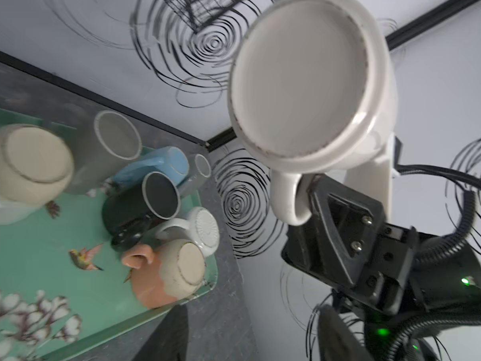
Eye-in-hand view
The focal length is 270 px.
Which side of the white mug near (15, 173) would you tap to send it away from the middle of the picture, right or left?
right

Turning the camera which way, left or right, would succeed in moving the white mug near (15, 173) toward the centre of the frame?
left

